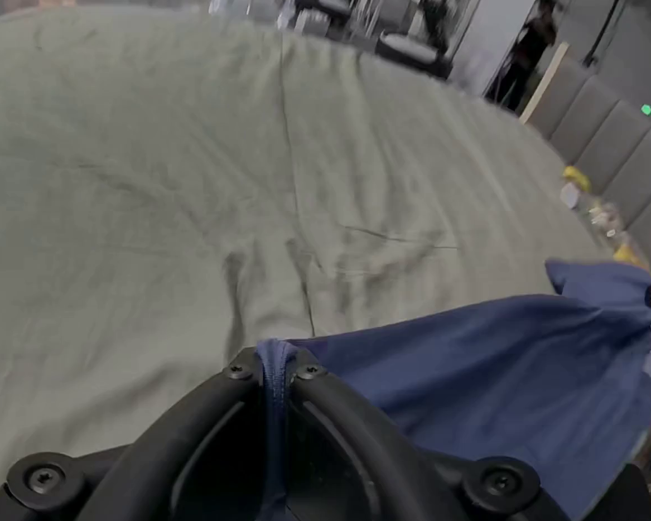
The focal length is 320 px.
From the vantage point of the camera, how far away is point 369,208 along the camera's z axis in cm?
34.1

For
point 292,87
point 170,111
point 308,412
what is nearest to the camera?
point 308,412

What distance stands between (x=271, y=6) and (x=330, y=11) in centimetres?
96.8

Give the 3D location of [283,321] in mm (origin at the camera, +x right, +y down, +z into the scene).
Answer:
(-29, 44, 225)

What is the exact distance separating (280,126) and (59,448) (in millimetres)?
401

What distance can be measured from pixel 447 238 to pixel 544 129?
3.528 feet

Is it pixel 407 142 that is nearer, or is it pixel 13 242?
pixel 13 242

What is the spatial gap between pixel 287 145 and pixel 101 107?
23.8 centimetres

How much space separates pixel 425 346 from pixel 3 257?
1.023 feet

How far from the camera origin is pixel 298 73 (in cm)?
52.3

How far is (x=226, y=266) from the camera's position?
0.762 ft

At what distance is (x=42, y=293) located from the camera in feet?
0.522

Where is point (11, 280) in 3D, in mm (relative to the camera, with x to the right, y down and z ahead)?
(-219, 25, 150)

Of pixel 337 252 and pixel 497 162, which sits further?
pixel 497 162

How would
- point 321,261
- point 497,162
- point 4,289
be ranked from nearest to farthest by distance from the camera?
1. point 4,289
2. point 321,261
3. point 497,162

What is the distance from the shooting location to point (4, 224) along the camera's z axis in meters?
0.165

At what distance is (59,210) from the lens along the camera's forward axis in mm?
196

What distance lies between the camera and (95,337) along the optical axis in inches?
6.45

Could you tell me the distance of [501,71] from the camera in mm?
2236

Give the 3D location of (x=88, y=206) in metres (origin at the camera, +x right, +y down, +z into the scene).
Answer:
(-0.195, -0.040, 0.210)

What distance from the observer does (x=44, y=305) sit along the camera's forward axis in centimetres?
15.6

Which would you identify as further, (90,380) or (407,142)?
(407,142)

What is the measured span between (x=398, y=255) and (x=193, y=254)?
19.4 cm
